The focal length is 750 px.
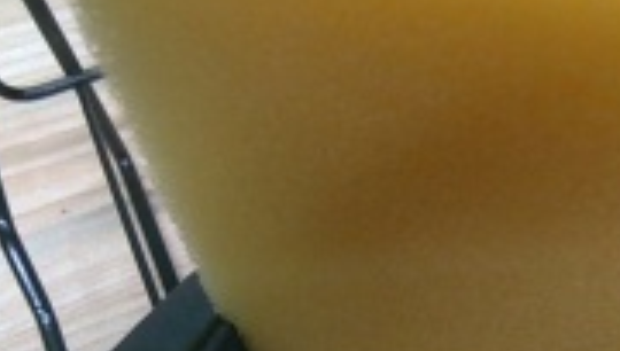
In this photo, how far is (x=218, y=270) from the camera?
0.063 meters

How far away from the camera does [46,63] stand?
25.2cm

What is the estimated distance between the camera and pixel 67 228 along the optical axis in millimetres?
212

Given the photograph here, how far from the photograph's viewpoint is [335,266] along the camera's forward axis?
0.057 meters

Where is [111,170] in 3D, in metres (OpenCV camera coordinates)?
(-0.052, -0.001, 0.219)

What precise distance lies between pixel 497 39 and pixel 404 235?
0.019 meters

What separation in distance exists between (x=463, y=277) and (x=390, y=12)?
23 millimetres

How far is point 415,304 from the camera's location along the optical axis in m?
0.058

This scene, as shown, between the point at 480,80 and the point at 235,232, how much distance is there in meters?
0.025

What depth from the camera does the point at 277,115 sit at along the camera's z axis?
1.79 inches

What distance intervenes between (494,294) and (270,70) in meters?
0.024

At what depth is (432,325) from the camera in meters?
0.060

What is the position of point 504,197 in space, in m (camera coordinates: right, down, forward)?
(0.012, 0.001, 0.045)

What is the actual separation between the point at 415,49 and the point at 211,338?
45mm

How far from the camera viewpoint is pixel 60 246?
20.8 cm

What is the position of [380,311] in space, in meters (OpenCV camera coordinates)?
(0.006, 0.011, 0.060)

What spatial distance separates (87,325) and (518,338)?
0.504ft

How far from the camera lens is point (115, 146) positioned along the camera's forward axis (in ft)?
0.708
